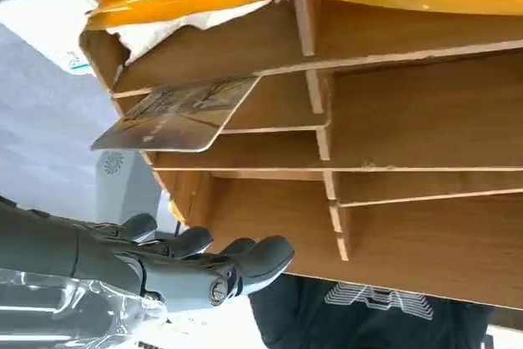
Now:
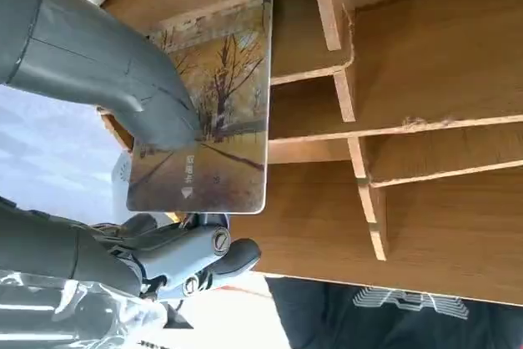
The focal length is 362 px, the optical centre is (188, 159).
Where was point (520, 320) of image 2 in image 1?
[481, 323]
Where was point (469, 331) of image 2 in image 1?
[433, 331]
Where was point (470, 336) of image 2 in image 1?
[434, 336]
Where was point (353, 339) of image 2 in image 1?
[323, 335]
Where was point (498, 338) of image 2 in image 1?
[459, 338]
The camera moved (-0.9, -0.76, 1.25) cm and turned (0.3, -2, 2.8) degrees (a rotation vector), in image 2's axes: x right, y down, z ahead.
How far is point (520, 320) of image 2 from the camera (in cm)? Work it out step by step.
In image 1: (481, 323)
Lens distortion: small
With the camera's turn undone = (481, 323) rotated by (-0.3, 2, -2.8) degrees = (511, 315)
Shift in x = 511 - 520 = -9 px, too small to triangulate
Depth ≈ 76.1 cm
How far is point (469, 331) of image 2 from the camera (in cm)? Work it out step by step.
In image 1: (433, 331)
Lens distortion: small
With the camera's turn undone = (433, 331) rotated by (-0.3, 2, -2.8) degrees = (461, 325)
Shift in x = 461 - 469 = -8 px, too small to triangulate
Depth ≈ 75.6 cm
